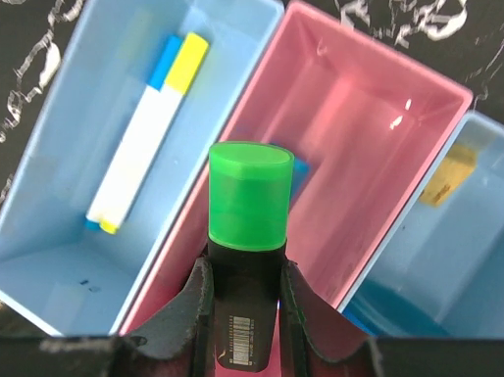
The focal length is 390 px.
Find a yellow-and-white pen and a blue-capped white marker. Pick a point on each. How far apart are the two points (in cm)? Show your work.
Yellow-and-white pen: pixel (159, 127), depth: about 21.6 cm
Blue-capped white marker: pixel (132, 164), depth: about 22.1 cm
Difference in the image plane: about 2.6 cm
Depth difference = 22.1 - 21.6 = 0.5 cm
Straight-line distance = sqrt(difference in the image plane^2 + depth difference^2) = sqrt(2.6^2 + 0.5^2) = 2.6 cm
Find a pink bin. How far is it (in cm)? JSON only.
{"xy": [370, 157], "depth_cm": 20.7}
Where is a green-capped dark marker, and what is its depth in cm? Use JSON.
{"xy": [250, 196], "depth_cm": 11.5}
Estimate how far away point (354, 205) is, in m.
0.212
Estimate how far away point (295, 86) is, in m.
0.202
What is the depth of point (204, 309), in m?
0.099
